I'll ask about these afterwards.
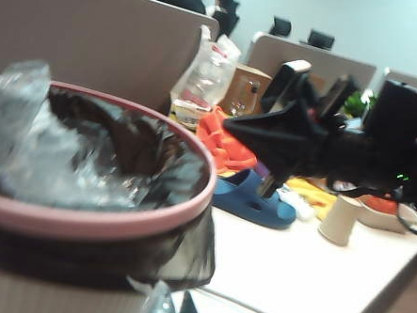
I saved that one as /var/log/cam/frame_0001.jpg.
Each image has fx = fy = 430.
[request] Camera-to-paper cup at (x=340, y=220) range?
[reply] 98.0cm
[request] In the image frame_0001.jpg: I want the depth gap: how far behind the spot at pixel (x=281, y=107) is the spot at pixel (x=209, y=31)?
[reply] 66.7cm
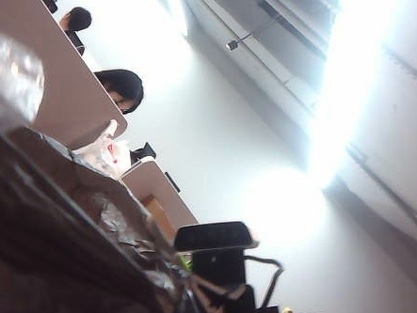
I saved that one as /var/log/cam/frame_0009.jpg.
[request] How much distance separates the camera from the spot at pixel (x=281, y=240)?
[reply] 504.9cm
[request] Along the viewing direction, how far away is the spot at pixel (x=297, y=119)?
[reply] 545.4cm
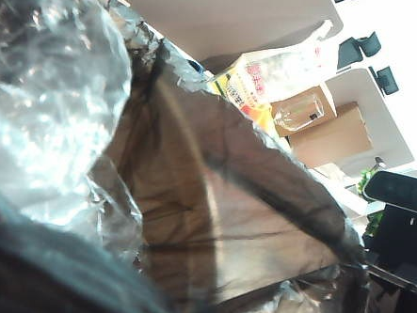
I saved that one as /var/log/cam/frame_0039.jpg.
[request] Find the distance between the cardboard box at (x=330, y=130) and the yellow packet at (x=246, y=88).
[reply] 52.6cm
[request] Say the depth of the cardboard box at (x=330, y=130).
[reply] 133.6cm
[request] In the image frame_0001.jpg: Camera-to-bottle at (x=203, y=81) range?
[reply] 113.5cm
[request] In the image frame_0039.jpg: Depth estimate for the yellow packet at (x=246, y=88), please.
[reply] 91.2cm
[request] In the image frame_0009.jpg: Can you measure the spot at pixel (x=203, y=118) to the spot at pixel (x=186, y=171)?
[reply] 80.2cm
